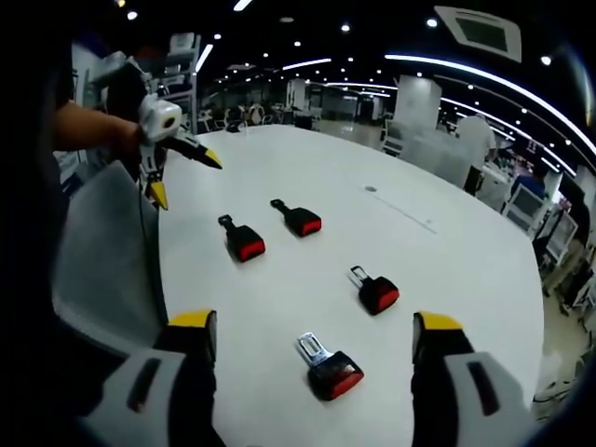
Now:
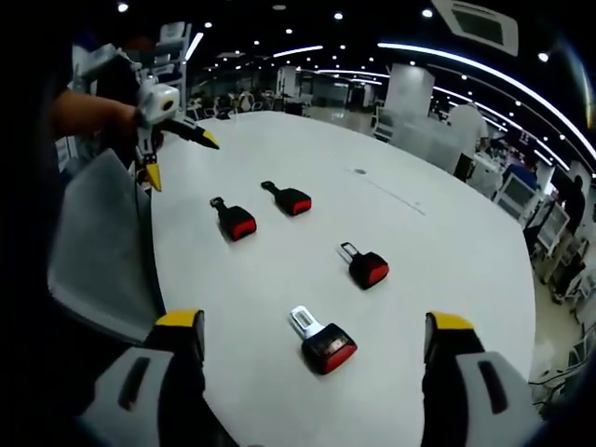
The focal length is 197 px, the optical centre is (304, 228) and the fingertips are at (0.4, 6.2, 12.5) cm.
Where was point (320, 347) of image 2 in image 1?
[326, 375]
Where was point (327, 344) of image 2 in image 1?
[334, 371]
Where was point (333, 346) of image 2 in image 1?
[340, 374]
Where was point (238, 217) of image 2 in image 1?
[247, 238]
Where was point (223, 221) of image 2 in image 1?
[231, 241]
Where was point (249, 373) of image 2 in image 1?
[254, 397]
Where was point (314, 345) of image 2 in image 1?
[320, 373]
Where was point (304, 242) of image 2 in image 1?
[313, 265]
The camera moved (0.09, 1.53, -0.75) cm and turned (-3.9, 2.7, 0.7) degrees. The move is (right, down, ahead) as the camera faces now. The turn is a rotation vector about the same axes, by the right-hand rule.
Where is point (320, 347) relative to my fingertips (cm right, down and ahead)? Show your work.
In image 1: (326, 375)
Lens distortion: too large to triangulate
Depth ≈ 17.6 cm
Right of the camera ≈ 1.6 cm
Down from the camera ≈ 12.3 cm
Offset = (right, down, depth) - fingertips = (1.6, 12.3, 17.6) - (0.4, 6.2, 12.5) = (1.2, 6.1, 5.1) cm
Between the fingers? no
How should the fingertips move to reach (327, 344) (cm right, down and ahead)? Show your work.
In image 1: (334, 371)
Lens distortion: too large to triangulate
Depth ≈ 17.9 cm
Right of the camera ≈ 2.4 cm
Down from the camera ≈ 12.1 cm
Offset = (right, down, depth) - fingertips = (2.4, 12.1, 17.9) - (0.4, 6.2, 12.5) = (2.0, 5.9, 5.4) cm
Between the fingers? no
